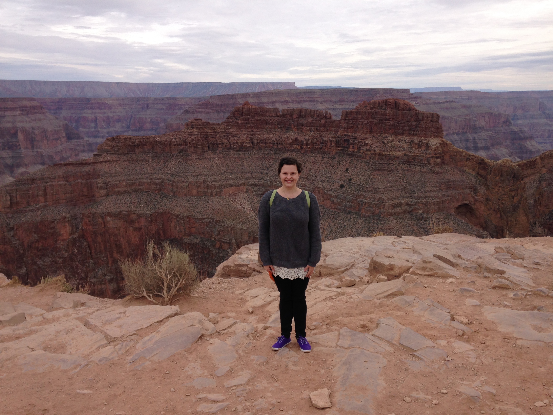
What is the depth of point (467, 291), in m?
5.914
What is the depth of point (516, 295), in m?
5.777
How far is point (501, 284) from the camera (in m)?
6.082
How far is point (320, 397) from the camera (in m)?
3.629
